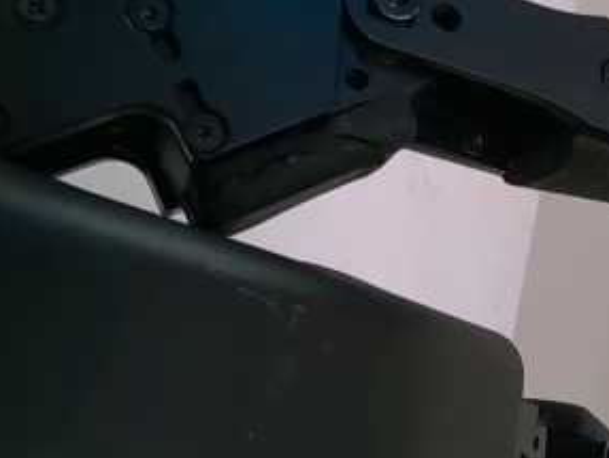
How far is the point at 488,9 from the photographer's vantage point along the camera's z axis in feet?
0.280

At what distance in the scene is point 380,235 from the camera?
0.512 m

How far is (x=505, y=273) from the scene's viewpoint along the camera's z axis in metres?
0.708

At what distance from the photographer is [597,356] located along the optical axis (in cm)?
82.3

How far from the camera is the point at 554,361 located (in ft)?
2.758

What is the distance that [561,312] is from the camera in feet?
2.801

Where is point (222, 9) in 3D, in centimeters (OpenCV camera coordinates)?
(-0.8, -2.1, 8.0)

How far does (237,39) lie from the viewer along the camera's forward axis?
80 millimetres

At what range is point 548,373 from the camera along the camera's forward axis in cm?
83.9

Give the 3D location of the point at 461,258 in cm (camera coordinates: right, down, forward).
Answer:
(11.7, 2.2, 62.2)

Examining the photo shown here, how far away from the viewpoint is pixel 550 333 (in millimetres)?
851
